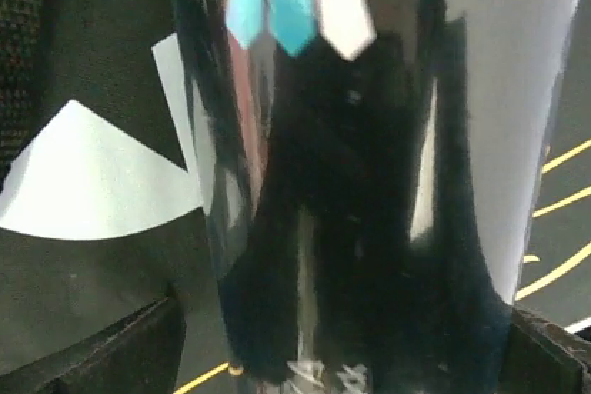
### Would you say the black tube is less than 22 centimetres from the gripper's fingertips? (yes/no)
Yes

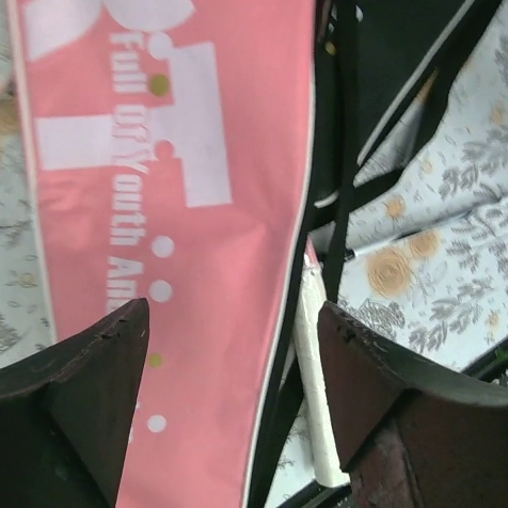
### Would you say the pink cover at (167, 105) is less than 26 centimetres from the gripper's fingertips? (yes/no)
Yes

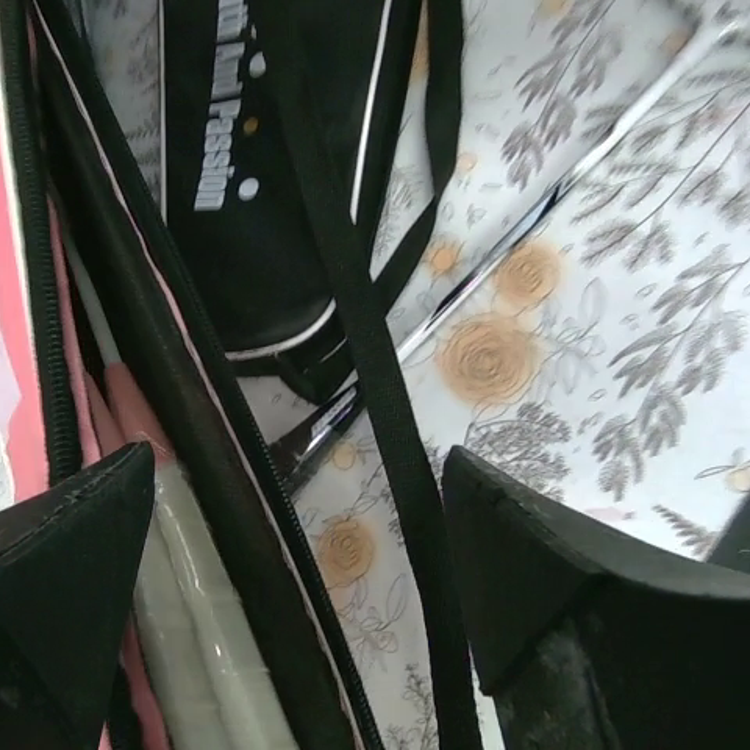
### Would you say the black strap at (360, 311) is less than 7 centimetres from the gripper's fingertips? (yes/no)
No

